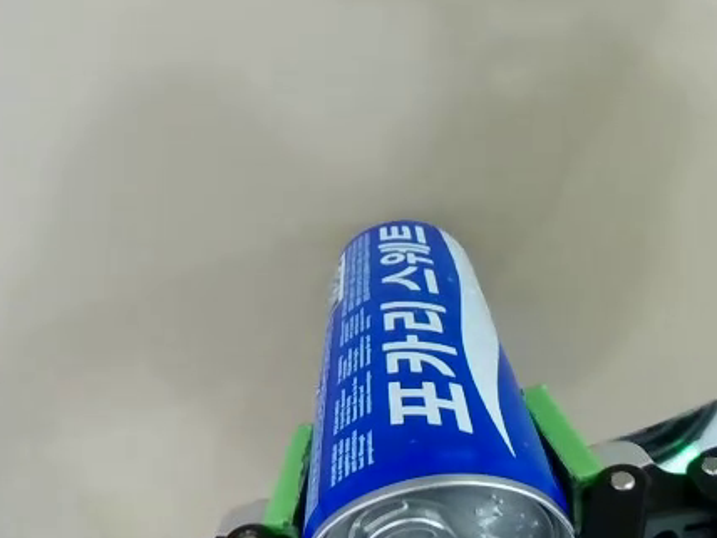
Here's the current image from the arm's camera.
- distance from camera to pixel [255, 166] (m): 0.226
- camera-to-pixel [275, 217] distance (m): 0.234
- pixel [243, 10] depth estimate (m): 0.202
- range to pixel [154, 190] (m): 0.230
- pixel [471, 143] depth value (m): 0.223
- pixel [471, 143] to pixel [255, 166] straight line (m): 0.083
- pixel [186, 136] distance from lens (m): 0.221
